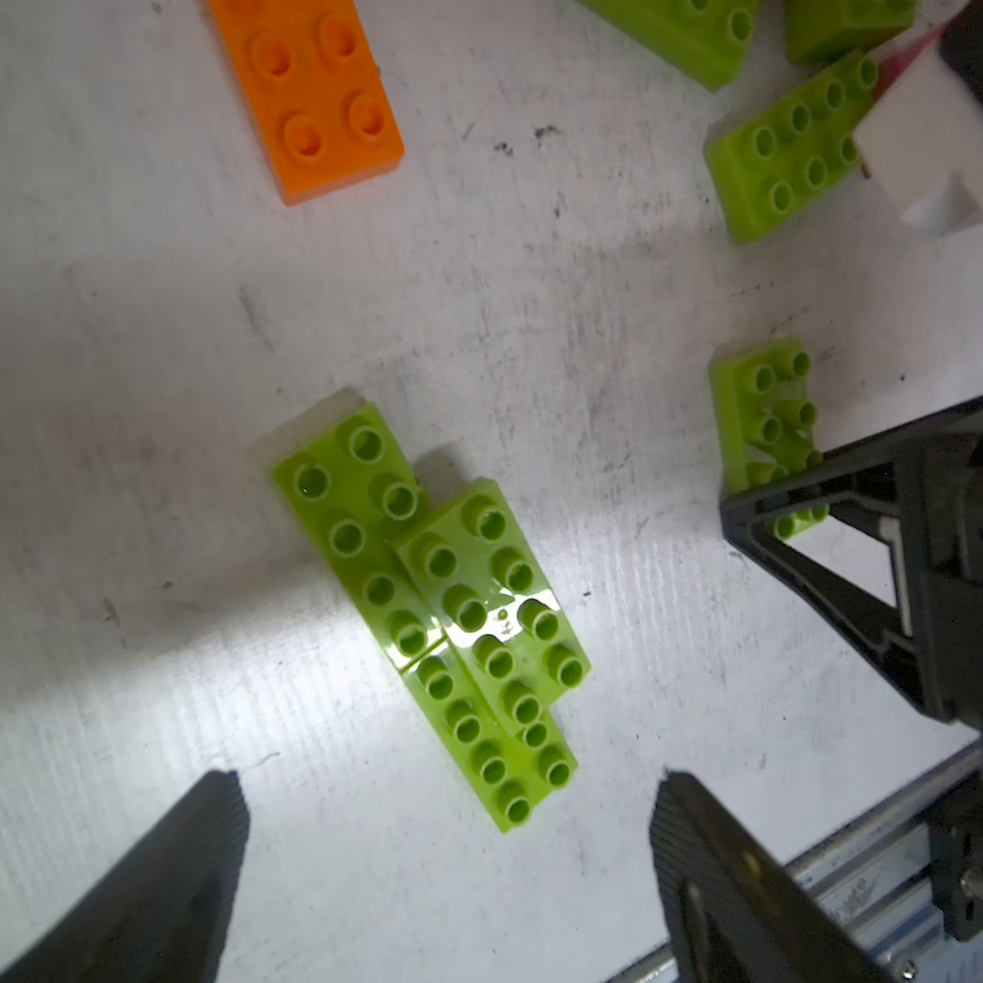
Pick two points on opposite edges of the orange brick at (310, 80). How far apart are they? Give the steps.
Physical size ≈ 3.1 cm
Opposite edges: (246, 104), (373, 57)
Size in the image = sqrt((373 - 246)^2 + (104 - 57)^2) = 135 px
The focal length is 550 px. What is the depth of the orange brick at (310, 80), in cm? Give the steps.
Distance = focal length * physical size / size in the image = 550 * 3.1 / 135 = 12.6 cm
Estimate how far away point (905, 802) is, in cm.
24.7
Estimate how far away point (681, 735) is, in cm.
20.0
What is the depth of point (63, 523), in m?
0.129
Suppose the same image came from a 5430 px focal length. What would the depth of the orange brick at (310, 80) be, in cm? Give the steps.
Distance = focal length * physical size / size in the image = 5430 * 3.1 / 135 = 124.7 cm
